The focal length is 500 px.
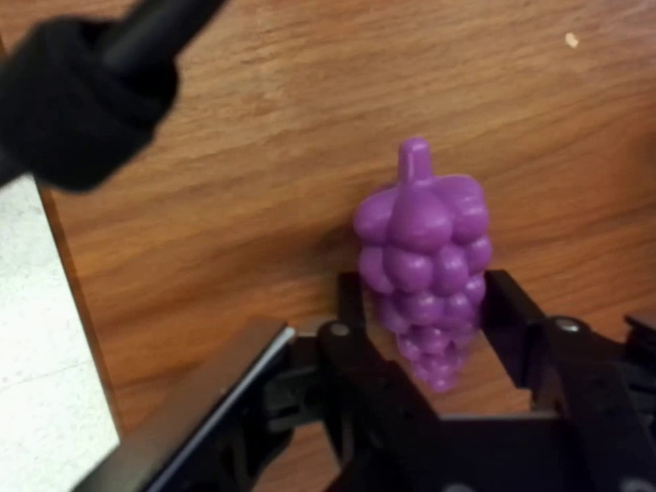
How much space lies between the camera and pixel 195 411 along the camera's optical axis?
3.76 inches

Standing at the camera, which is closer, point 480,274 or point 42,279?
point 480,274

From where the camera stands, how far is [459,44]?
17.0 centimetres

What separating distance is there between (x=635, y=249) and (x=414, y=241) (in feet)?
0.333

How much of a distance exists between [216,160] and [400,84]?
0.216ft

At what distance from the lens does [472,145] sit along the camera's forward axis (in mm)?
172

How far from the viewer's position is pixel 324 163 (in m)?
0.166

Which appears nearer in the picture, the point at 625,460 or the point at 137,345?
the point at 625,460

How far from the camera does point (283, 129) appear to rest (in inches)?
6.44

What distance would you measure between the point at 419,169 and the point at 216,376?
0.260 ft

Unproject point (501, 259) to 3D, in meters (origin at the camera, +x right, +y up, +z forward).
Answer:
(0.062, -0.005, 0.176)

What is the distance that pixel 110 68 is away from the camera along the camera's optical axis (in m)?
0.068

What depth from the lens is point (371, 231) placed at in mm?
145

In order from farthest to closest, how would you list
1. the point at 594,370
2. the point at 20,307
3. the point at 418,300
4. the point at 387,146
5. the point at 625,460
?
1. the point at 20,307
2. the point at 387,146
3. the point at 418,300
4. the point at 594,370
5. the point at 625,460

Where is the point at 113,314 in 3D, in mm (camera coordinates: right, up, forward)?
(-68, -22, 160)

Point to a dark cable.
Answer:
(76, 102)

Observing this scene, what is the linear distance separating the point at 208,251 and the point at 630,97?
159 millimetres

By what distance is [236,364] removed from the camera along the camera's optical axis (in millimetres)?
110
